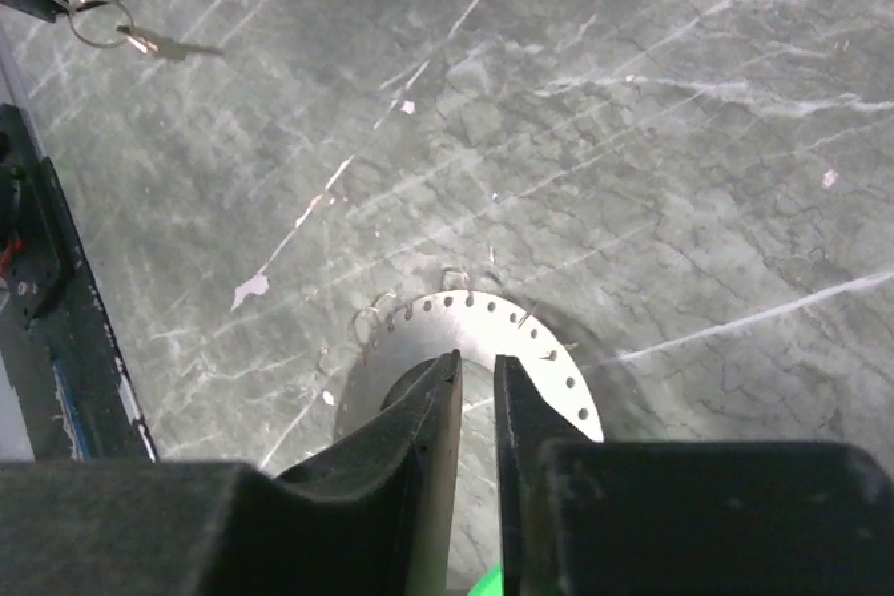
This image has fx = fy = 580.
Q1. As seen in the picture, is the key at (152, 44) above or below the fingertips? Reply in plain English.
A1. In the picture, the key at (152, 44) is above the fingertips.

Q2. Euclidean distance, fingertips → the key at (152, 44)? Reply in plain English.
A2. Estimated at 38.5 cm.

